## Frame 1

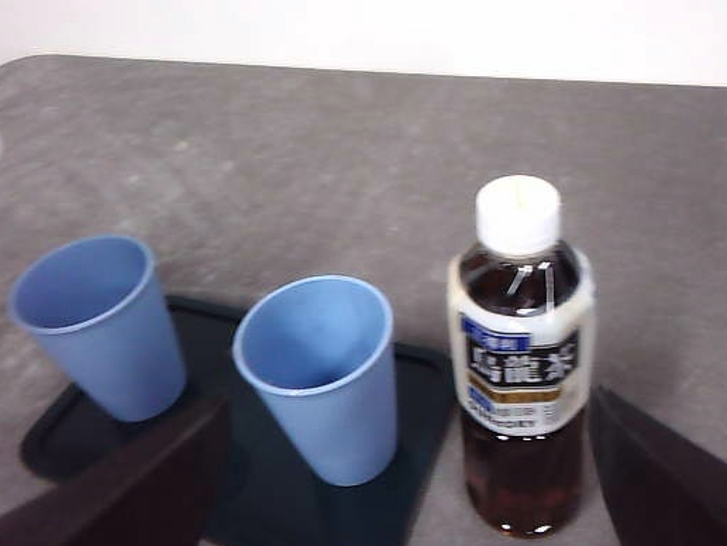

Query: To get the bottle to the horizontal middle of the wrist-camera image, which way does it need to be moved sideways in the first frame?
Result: Left
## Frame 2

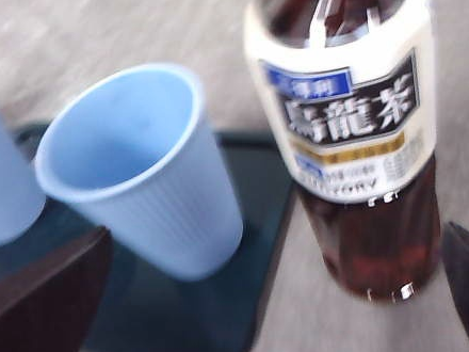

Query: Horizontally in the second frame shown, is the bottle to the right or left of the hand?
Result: Right
